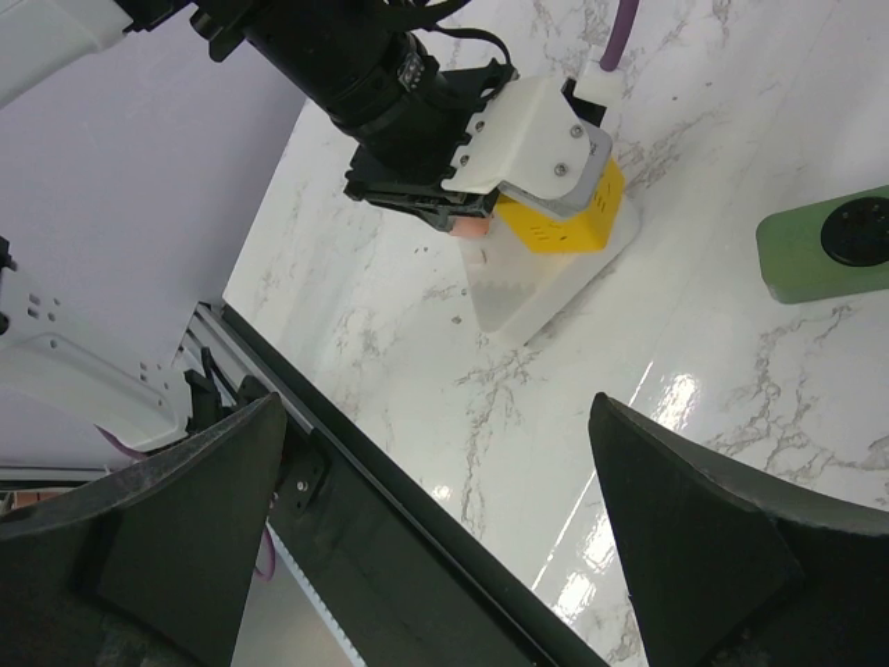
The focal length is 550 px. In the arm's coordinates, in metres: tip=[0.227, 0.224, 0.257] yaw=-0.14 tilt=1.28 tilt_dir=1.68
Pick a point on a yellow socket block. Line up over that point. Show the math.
Yellow socket block: at (585, 232)
Where the gripper would land: (694, 468)
Offset right in the image ≈ -0.023 m
Offset up in the image ≈ 0.138 m
Image right, in the arm's axes = (cos(yaw), sin(yaw)) = (cos(-0.14), sin(-0.14)) = (0.990, -0.140)
Image up, in the arm's axes = (-sin(yaw), cos(yaw)) = (0.140, 0.990)
Move = offset right · image right + offset up · image up = -0.023 · (0.990, -0.140) + 0.138 · (0.140, 0.990) = (-0.003, 0.140) m
New position = tip + move = (0.227, 0.224) + (-0.003, 0.140) = (0.224, 0.364) m
Length of the move = √((-0.003)² + 0.140²) = 0.140 m
Lined up before moving (within 0.02 m)? 0.140 ≥ 0.02, so no
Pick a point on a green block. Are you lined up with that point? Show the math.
Green block: at (798, 267)
Where the gripper would land: (694, 468)
Offset right in the image ≈ 0.077 m
Offset up in the image ≈ 0.099 m
Image right, in the arm's axes = (cos(yaw), sin(yaw)) = (cos(-0.14), sin(-0.14)) = (0.990, -0.140)
Image up, in the arm's axes = (-sin(yaw), cos(yaw)) = (0.140, 0.990)
Move = offset right · image right + offset up · image up = 0.077 · (0.990, -0.140) + 0.099 · (0.140, 0.990) = (0.090, 0.087) m
New position = tip + move = (0.227, 0.224) + (0.090, 0.087) = (0.317, 0.311) m
Length of the move = √(0.090² + 0.087²) = 0.125 m
Lined up (within 0.02 m)? 0.125 ≥ 0.02, so no
